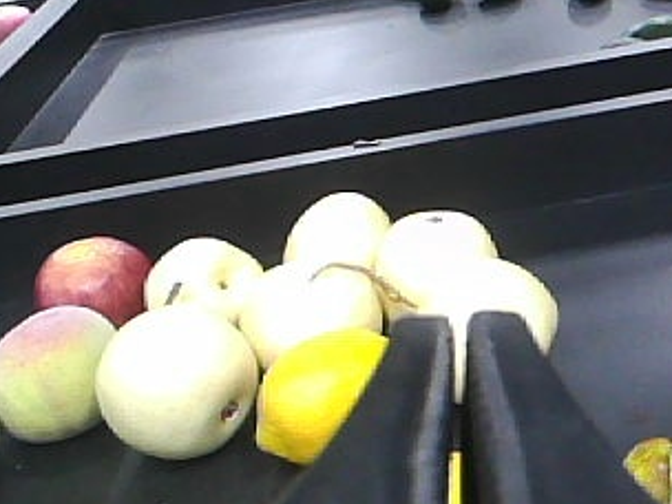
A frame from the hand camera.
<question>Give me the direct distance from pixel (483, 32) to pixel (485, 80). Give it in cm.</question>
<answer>39.5</answer>
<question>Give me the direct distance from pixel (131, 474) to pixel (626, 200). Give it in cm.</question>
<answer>41.2</answer>
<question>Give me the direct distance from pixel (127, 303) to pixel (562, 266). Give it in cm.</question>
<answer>29.5</answer>
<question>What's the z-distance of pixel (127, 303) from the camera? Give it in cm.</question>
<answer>75.8</answer>
